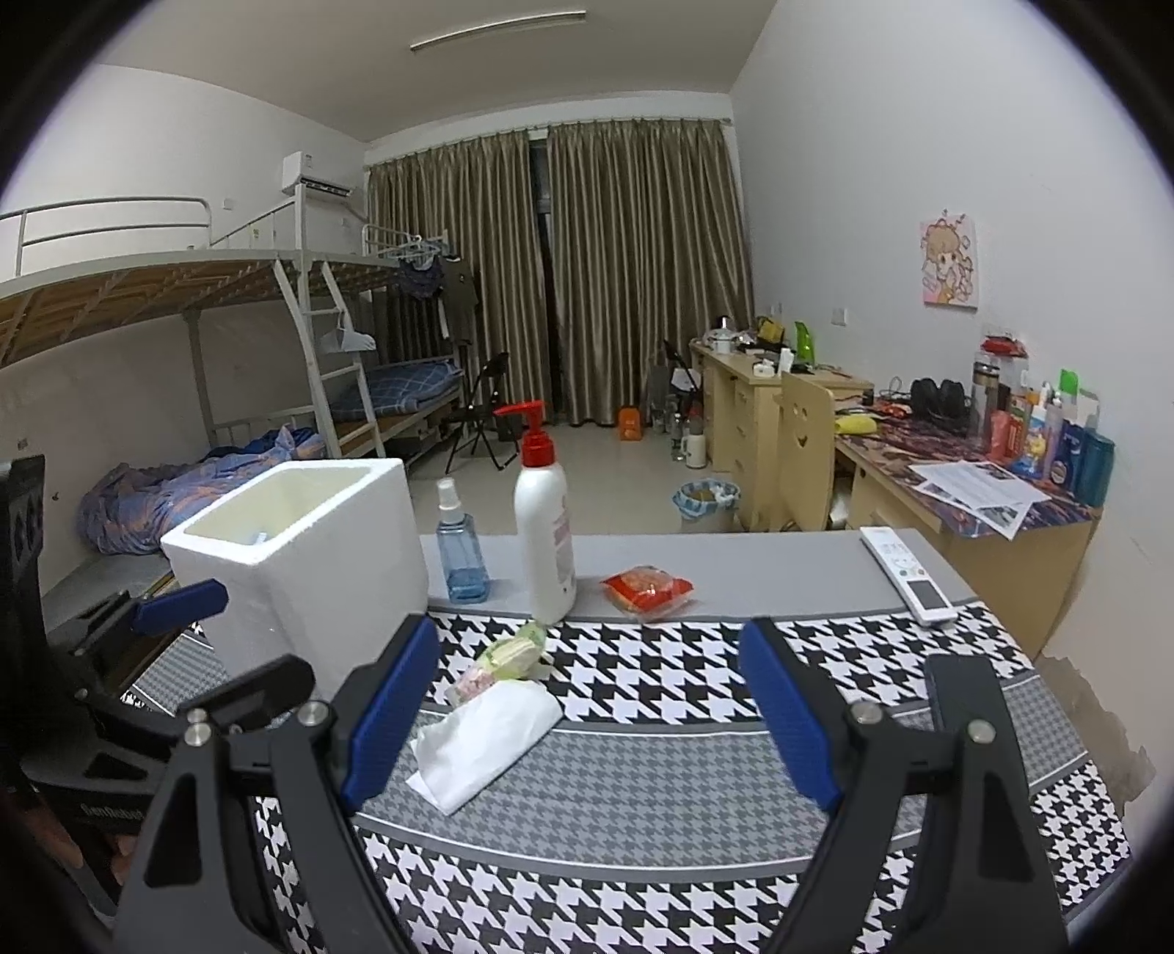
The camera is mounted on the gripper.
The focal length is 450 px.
Prompt: Is the red snack bag at (646,594) small enough across to fit a 0.09 meters opening?
Response: Yep.

Prompt: From the camera's point of view, which is nearer: the white tissue at (478,740) or the red snack bag at (646,594)?
Response: Looks like the white tissue.

